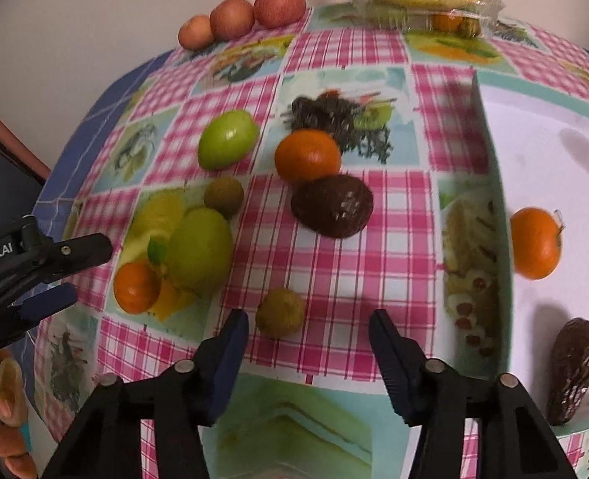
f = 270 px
**Point x=484, y=266 — depth (centimeters)? A rough figure will do. Leave out the unit.**
12

**Estimate the distance between the camera and point x=297, y=72. (in centimeters) A rough figure will do. Leave out the unit.**
22

**How far away from the viewer does point x=226, y=223 sit (centimeters)? A rough figure will do. Leave out the unit.**
15

**What distance separates point x=487, y=136 from the camera (centimeters)? A rough figure will do. Leave out the unit.**
12

